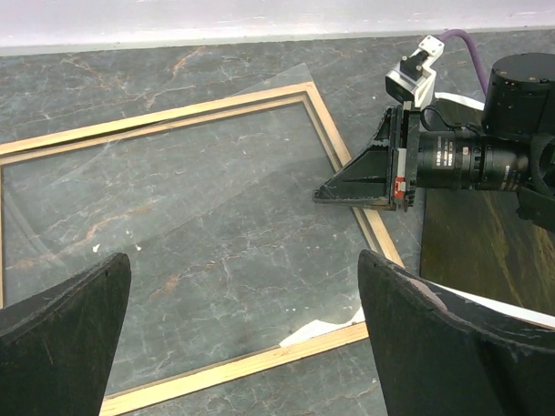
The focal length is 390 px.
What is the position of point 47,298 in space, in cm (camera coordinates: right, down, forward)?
(-5.8, 2.3, 9.4)

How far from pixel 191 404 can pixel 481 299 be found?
1.060 ft

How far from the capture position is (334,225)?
0.469 metres

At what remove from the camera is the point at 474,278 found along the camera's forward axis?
1.481 ft

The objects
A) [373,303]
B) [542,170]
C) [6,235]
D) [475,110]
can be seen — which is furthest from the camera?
[475,110]

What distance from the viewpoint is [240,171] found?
49.1 centimetres

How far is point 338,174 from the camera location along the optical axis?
1.383ft

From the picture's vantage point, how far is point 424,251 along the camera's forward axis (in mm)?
460

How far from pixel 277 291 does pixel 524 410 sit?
368 millimetres

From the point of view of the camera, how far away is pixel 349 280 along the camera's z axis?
439 mm

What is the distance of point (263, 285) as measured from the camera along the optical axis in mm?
427

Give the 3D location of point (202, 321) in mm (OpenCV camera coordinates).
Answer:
(-78, 118, 402)

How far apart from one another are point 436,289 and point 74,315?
0.095m

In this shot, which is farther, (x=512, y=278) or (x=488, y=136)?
(x=512, y=278)

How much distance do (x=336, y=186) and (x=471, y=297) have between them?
192 millimetres

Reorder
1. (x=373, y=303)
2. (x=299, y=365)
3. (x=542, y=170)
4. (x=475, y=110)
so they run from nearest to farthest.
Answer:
(x=373, y=303), (x=542, y=170), (x=299, y=365), (x=475, y=110)

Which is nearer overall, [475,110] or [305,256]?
[305,256]

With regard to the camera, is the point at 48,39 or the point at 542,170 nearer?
the point at 542,170

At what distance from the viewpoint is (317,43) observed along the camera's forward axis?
613 mm

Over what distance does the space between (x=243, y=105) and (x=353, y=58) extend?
0.629ft

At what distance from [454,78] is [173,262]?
1.588 ft

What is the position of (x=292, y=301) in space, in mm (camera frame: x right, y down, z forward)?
(16, 100, 422)

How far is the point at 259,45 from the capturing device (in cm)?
60.1
